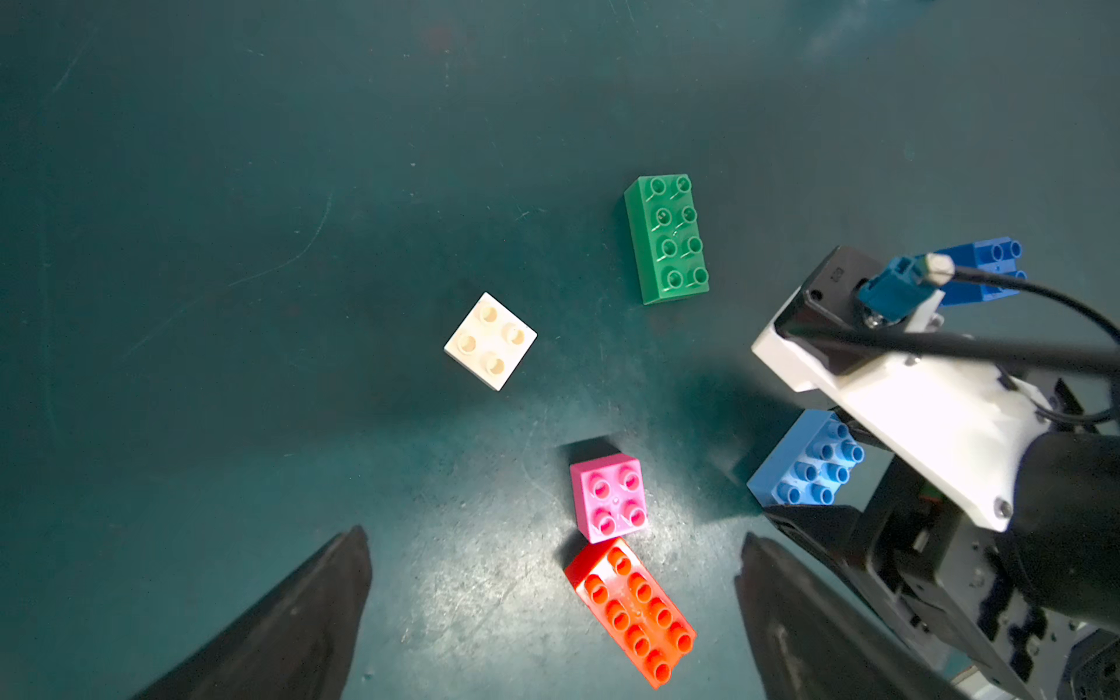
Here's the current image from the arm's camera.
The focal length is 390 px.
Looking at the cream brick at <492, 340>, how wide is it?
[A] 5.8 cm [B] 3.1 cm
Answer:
[B] 3.1 cm
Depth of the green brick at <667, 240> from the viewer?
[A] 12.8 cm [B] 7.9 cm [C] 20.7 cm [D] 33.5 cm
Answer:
[C] 20.7 cm
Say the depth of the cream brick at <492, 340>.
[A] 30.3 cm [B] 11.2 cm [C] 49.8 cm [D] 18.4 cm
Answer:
[D] 18.4 cm
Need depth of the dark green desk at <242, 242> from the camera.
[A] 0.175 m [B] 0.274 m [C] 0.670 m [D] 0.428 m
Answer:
[A] 0.175 m
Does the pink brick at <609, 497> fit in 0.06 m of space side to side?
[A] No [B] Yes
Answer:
[B] Yes
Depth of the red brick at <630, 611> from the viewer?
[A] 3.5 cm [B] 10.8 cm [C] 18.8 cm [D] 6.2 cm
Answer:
[C] 18.8 cm
